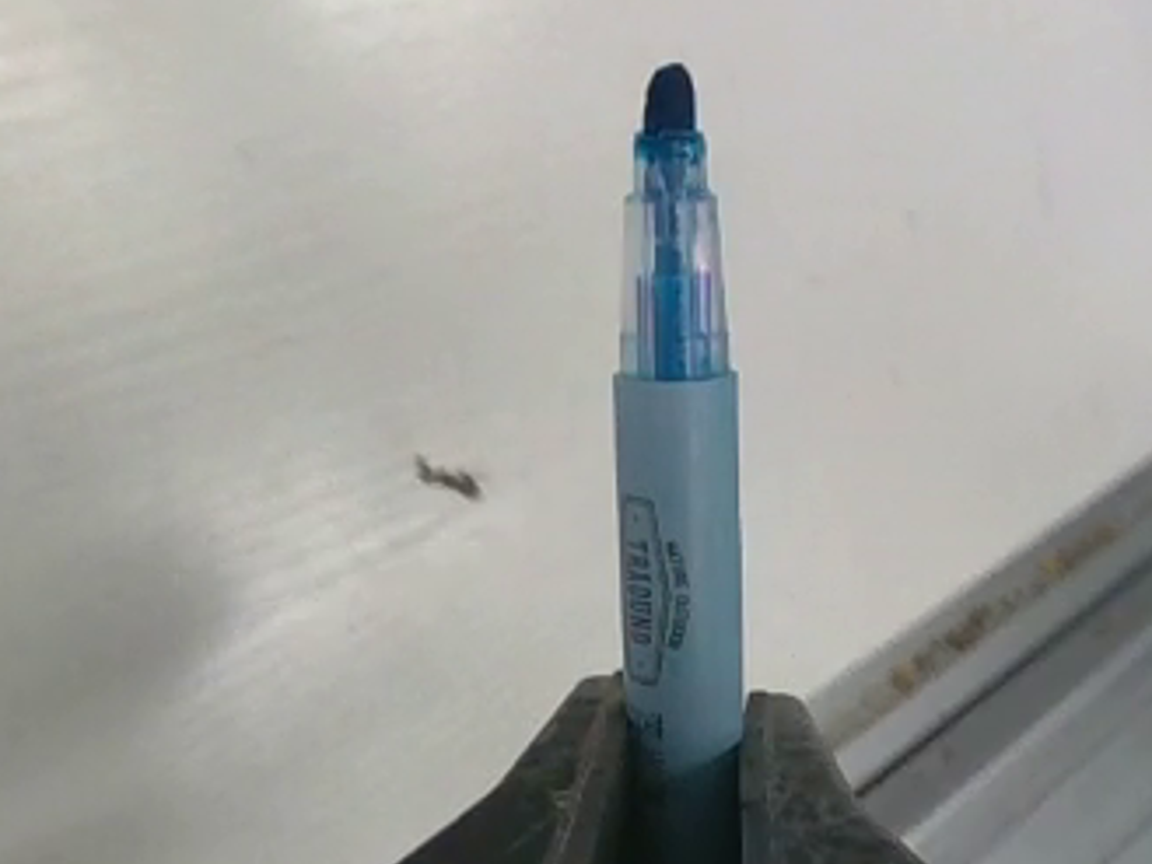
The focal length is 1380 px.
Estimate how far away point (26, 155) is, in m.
0.175
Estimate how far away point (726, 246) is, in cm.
24.8
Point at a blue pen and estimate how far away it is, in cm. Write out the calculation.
Position in the image: (674, 386)
Opposite edges: (625, 624), (740, 620)
Span in the image = sqrt((740 - 625)^2 + (624 - 620)^2) = 115 px
True span: about 1.0 cm
Distance = focal length * true span / span in the image = 1380 * 1.0 / 115 = 12.0 cm
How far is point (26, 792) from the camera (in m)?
0.181
